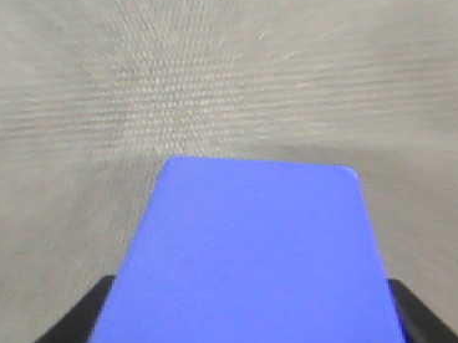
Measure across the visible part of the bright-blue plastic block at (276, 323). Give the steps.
True span ≈ 4.3 cm
Endpoints: (97, 323), (398, 323)
Span in pixels = 398 - 97 = 301 px
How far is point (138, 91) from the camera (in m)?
0.206
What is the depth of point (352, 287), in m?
0.097
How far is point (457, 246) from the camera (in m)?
0.218
